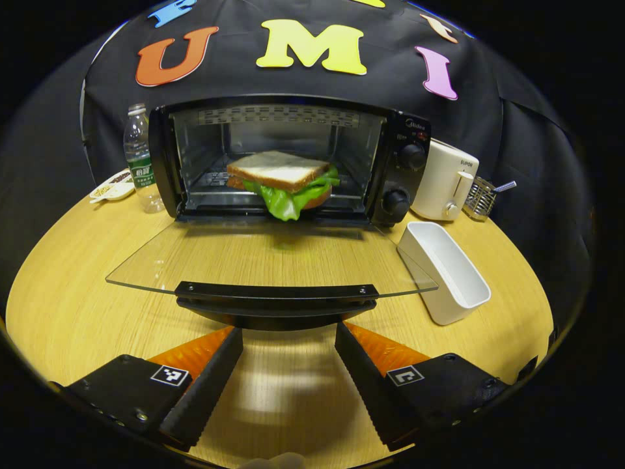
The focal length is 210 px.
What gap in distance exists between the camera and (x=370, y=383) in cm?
7.4

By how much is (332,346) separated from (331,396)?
5.2 cm

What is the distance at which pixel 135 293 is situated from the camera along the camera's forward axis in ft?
0.51

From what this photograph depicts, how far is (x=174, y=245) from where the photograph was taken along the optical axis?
0.22m

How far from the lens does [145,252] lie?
204mm

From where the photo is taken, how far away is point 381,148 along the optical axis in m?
0.21

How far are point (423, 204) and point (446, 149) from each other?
119mm

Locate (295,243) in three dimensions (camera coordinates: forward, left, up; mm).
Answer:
(257, 20, -12)

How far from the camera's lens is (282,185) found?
0.736 feet

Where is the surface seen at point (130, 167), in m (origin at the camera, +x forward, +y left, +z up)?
(0.212, 0.275, 0.122)

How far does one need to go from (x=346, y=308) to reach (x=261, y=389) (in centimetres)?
10.0

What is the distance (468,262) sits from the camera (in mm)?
194

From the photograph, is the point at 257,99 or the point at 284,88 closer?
the point at 257,99

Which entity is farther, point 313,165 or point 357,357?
point 313,165

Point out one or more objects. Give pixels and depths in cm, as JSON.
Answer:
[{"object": "black electric oven", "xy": [286, 105], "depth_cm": 17.1}, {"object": "black door handle", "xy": [275, 301], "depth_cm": 11.3}]

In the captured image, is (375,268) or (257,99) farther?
(375,268)

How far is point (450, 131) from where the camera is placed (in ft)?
1.82

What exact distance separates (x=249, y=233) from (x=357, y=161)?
19.5 cm
